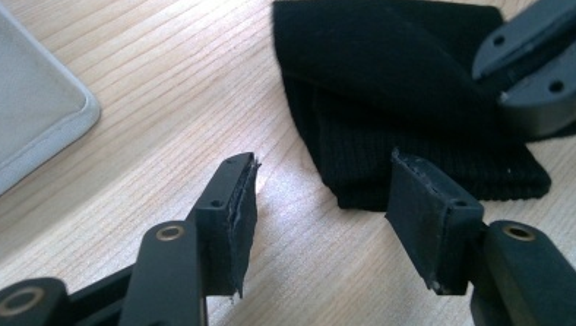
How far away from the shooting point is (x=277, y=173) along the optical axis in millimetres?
124

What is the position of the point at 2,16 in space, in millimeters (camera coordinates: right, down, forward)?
(-79, -40, 87)

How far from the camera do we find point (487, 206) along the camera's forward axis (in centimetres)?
10.7

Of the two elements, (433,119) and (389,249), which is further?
(389,249)

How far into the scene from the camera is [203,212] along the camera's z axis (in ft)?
0.210

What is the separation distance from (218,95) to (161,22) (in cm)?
5.3

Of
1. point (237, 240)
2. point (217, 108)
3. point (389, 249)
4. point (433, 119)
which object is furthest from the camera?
point (217, 108)

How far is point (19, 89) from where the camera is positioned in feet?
0.326

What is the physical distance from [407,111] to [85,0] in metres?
0.168

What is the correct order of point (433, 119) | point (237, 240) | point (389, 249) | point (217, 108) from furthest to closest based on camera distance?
point (217, 108) → point (389, 249) → point (433, 119) → point (237, 240)

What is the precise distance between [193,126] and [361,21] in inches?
3.05

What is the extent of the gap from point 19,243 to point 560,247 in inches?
7.61

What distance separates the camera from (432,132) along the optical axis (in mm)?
100

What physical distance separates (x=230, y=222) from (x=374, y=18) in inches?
2.71

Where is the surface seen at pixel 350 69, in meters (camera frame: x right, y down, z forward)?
(0.018, -0.027, 0.090)

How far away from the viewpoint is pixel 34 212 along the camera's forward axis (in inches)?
4.57

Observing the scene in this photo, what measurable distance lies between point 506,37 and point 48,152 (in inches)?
6.04

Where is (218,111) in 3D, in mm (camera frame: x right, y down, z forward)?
(-29, -22, 135)

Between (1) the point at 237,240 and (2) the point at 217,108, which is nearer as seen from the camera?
(1) the point at 237,240

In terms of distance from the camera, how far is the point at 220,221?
64mm

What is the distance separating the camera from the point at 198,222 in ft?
0.211

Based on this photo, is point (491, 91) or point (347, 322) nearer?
point (491, 91)

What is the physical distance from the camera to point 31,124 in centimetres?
10.9
